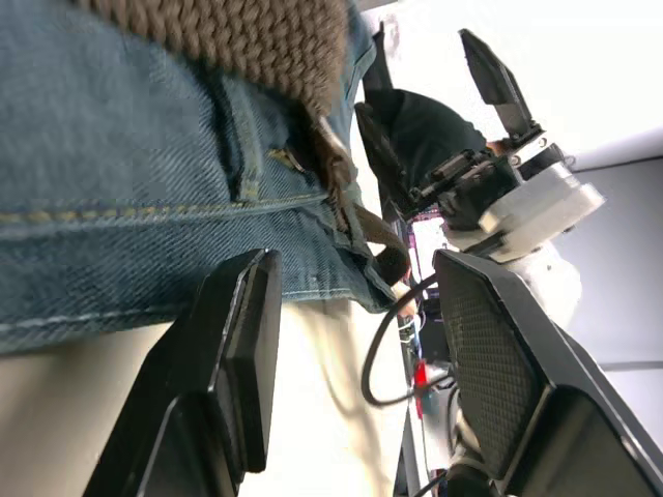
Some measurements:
1. Could you figure out which of pixel 221,152 and pixel 76,181 is farther away?
Pixel 221,152 is further away.
2. Could you figure out which of pixel 259,231 and pixel 203,229 is farther away?
Pixel 259,231 is further away.
3. Could you figure out which of pixel 452,261 and pixel 109,294 is farther away?
Pixel 452,261 is further away.
4. Estimate depth: pixel 144,236. In mm, please.
Its depth is about 79mm.
5. Between pixel 221,152 and pixel 259,231, how far is it? In mm, please.
Close to 28mm.
6. how far apart pixel 203,229 and pixel 452,261
In mm, please.
Around 59mm, point to point.
